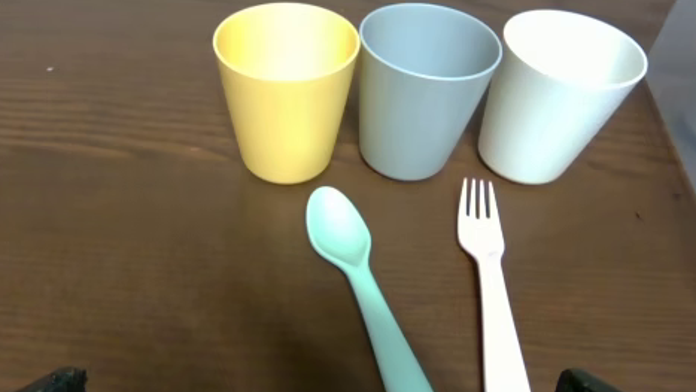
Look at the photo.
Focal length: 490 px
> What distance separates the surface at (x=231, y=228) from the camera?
Roughly 26.9 cm from the viewpoint.
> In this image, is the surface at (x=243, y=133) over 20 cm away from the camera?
Yes.
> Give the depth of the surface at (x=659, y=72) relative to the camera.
Depth: 38.9 cm.
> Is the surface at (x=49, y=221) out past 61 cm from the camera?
No.
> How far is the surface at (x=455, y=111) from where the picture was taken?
The depth is 26.3 cm.
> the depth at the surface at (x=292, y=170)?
28.4 cm from the camera.
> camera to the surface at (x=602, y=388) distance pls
8.1 cm, roughly.
